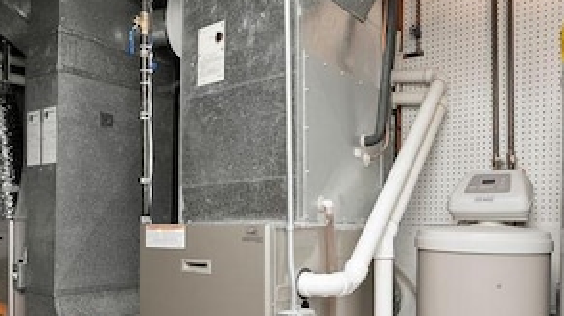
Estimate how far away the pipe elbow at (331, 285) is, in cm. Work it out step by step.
Opposite edges: (296, 279), (363, 283)
Actual span ≈ 20.2 cm
Span in pixels = √((363 - 296)² + (283 - 279)²) = 67 px
Focal length ≈ 500 px
Depth = focal length · actual span / span in pixels = 500 · 20.2 / 67 = 150.7 cm
